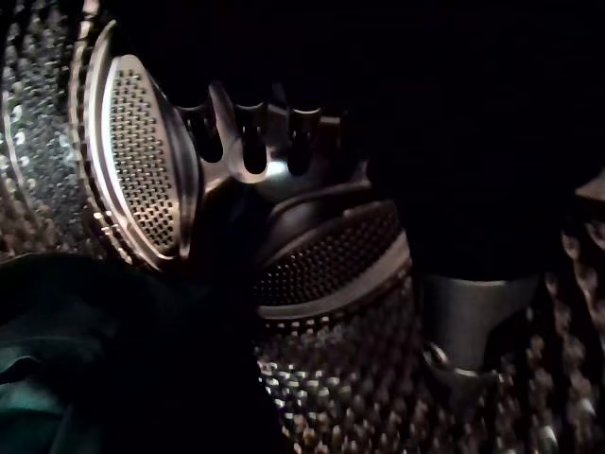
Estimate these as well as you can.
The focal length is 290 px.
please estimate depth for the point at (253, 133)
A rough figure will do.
approximately 15cm
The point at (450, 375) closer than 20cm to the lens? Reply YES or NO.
YES
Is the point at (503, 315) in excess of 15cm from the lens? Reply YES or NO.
NO
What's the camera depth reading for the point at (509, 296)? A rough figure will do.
approximately 9cm
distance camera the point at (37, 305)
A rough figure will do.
approximately 17cm
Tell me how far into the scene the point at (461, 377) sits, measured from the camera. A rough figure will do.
approximately 10cm
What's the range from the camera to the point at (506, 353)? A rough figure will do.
approximately 10cm
